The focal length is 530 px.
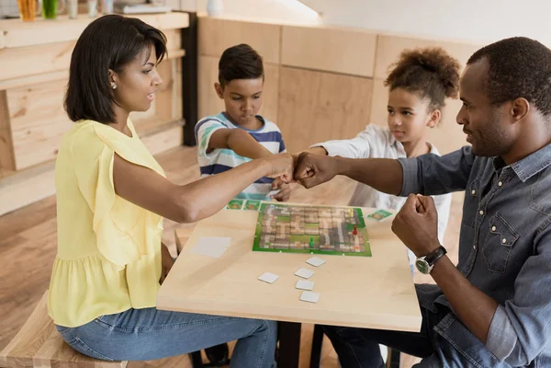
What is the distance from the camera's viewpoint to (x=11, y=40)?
9.40 ft

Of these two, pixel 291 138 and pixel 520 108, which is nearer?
pixel 520 108

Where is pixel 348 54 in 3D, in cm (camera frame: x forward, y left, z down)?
(381, -52, -93)

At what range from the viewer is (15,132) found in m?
3.26

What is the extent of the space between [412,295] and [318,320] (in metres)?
0.24

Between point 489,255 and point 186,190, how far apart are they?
78 cm

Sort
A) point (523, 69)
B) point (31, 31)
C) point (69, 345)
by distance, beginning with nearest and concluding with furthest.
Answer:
point (523, 69) → point (69, 345) → point (31, 31)

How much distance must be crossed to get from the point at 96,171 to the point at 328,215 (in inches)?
28.4

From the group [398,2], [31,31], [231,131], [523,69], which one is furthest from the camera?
[398,2]

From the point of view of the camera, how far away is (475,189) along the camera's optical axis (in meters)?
1.54

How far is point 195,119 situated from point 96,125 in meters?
3.23

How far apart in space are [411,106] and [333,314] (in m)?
1.09

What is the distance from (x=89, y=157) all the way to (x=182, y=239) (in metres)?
0.75

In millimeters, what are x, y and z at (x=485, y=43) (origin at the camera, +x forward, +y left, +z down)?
(3457, -1369, -913)

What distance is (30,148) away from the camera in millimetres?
3395

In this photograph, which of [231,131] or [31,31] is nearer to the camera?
[231,131]

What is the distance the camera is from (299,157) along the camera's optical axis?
6.11ft

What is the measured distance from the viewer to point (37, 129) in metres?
3.40

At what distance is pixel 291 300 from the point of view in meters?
1.23

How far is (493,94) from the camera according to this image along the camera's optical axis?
4.24 feet

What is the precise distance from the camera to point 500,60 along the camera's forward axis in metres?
1.29

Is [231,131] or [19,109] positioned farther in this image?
[19,109]

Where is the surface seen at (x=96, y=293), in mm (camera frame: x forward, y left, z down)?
(1427, 481, 295)
